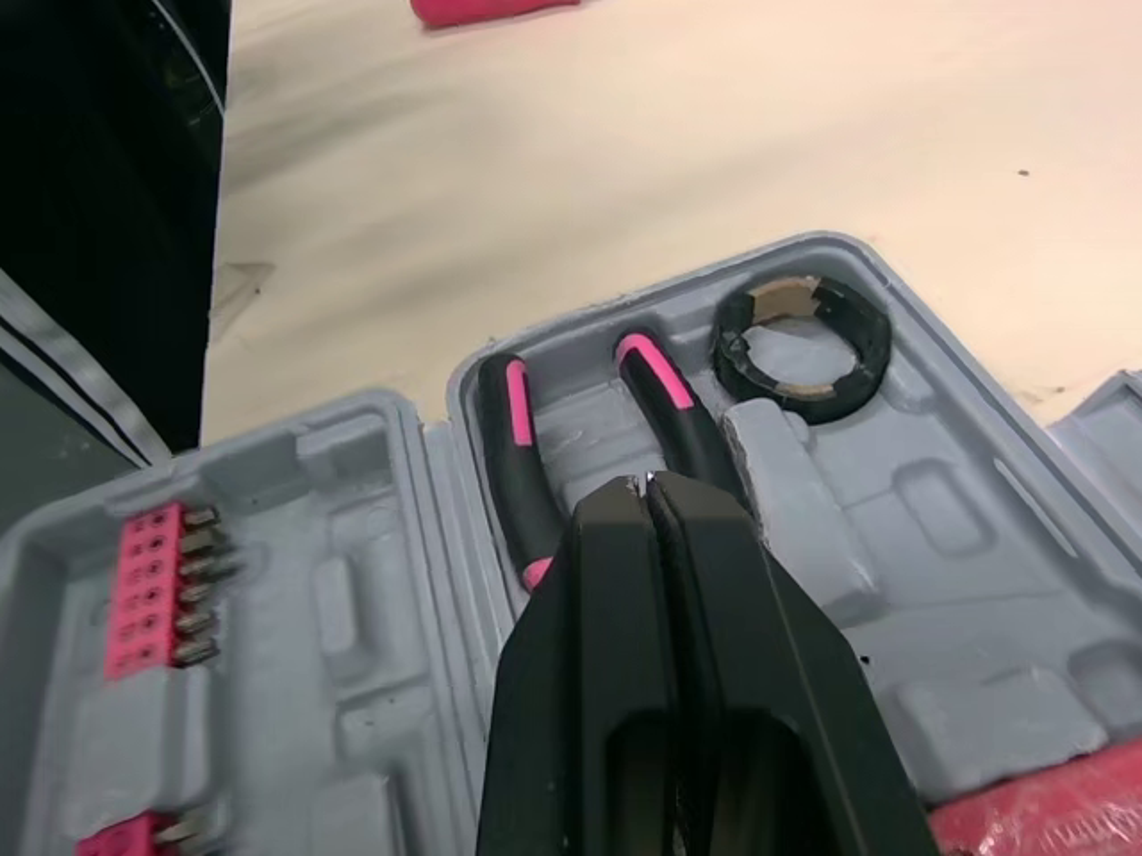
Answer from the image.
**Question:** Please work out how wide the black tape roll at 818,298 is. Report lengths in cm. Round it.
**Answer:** roughly 4cm

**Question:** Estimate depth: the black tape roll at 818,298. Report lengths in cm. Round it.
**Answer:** Somewhere near 19cm.

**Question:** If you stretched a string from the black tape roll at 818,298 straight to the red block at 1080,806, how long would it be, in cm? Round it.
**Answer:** That's roughly 13cm.

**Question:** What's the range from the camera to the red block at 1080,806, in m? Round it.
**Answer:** The depth is 0.11m.

